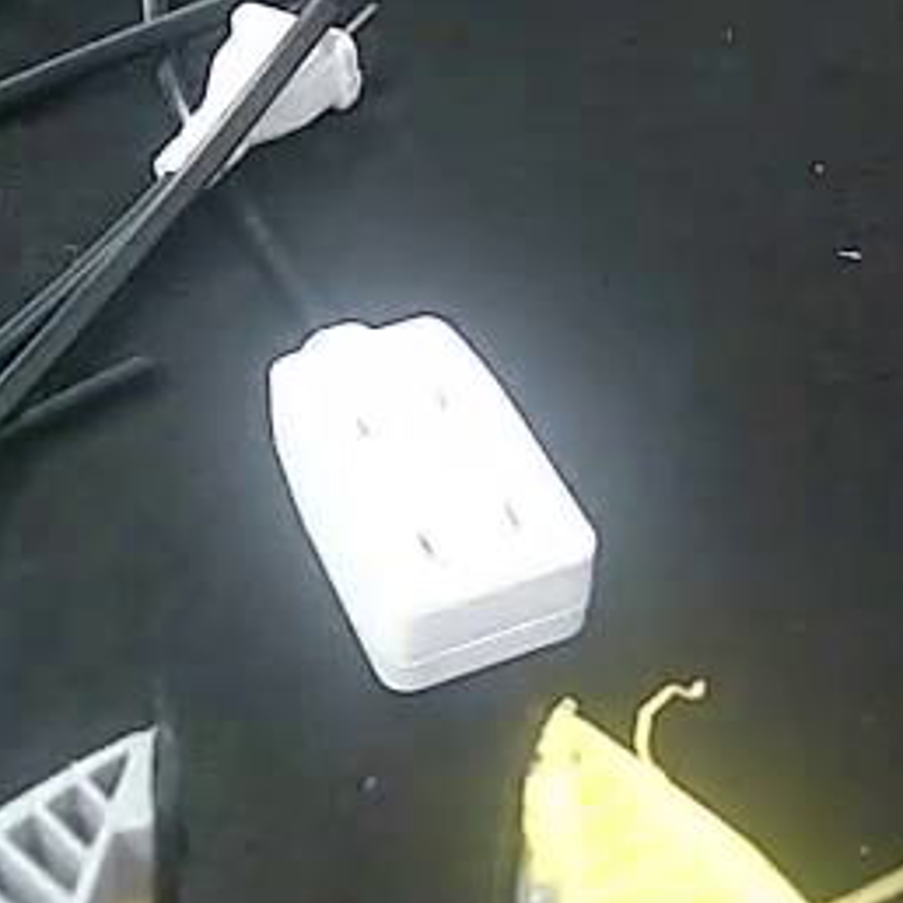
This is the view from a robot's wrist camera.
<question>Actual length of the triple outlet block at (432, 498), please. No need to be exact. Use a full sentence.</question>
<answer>The longest measurement of the triple outlet block at (432, 498) is around 5 cm.</answer>
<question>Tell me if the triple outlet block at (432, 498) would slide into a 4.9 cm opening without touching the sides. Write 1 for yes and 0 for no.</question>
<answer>1</answer>
